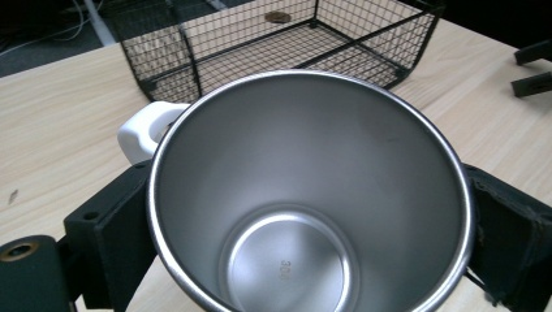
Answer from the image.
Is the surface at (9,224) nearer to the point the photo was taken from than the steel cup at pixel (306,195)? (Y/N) N.
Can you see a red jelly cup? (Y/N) N.
